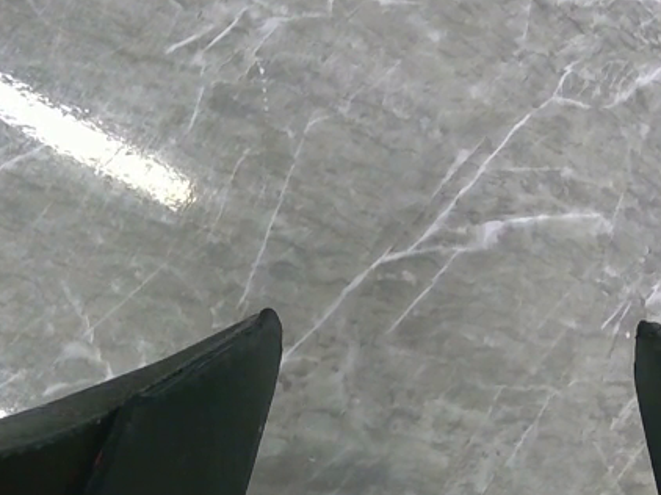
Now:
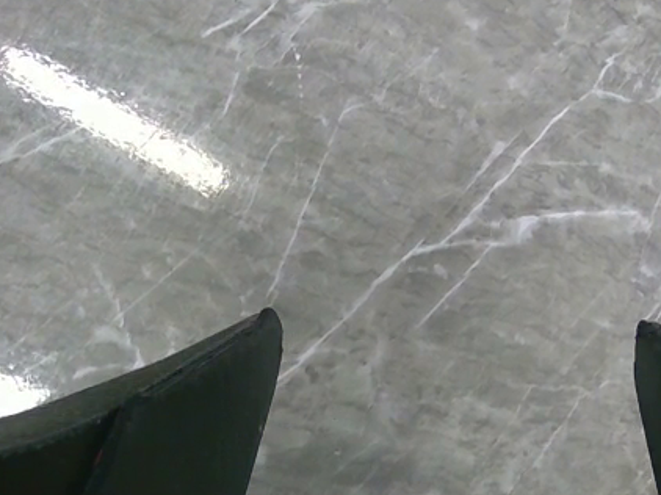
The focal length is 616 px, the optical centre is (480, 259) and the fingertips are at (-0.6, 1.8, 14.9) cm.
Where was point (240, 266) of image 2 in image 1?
[210, 278]
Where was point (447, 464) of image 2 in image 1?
[421, 467]
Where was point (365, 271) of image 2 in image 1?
[335, 280]
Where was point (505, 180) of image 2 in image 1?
[469, 187]
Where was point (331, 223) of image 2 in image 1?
[299, 233]
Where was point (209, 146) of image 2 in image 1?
[175, 160]
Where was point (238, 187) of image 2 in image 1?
[206, 200]
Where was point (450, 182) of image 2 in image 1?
[416, 190]
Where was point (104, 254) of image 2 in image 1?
[72, 270]
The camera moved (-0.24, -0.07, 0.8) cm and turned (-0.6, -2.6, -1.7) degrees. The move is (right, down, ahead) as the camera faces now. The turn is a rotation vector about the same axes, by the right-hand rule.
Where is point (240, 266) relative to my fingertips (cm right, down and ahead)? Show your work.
Same point in image 1: (210, 278)
Lens distortion: small
With the camera's turn undone = (210, 278) rotated by (0.6, 2.6, 1.7) degrees = (242, 264)
Disparity in x = 242 − 240 = 2 px, too small to triangulate
Depth by eye ≈ 26.4 cm
Right of the camera = (x − centre x) × depth ÷ focal length = (240 − 480) × 26.4 ÷ 616 = -10.3 cm
Down from the camera = (y − centre y) × depth ÷ focal length = (266 − 259) × 26.4 ÷ 616 = 0.3 cm
Offset = (right, down, depth) − fingertips = (-10.3, 0.3, 26.4) − (-0.6, 1.8, 14.9) = (-9.7, -1.5, 11.5) cm
Would closing now pinch that exact spot? no
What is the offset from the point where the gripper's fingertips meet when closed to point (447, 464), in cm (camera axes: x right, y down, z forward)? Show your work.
Same point in image 1: (421, 467)
Lens distortion: small
With the camera's turn undone = (421, 467) rotated by (0.6, 2.6, 1.7) degrees = (443, 458)
Disparity in y = 458 − 464 = -6 px, too small to triangulate
Depth by eye ≈ 31.0 cm
Right of the camera = (x − centre x) × depth ÷ focal length = (447 − 480) × 31.0 ÷ 616 = -1.7 cm
Down from the camera = (y − centre y) × depth ÷ focal length = (464 − 259) × 31.0 ÷ 616 = 10.3 cm
Offset = (right, down, depth) − fingertips = (-1.7, 10.3, 31.0) − (-0.6, 1.8, 14.9) = (-1.1, 8.5, 16.1) cm
Would closing now pinch that exact spot? no
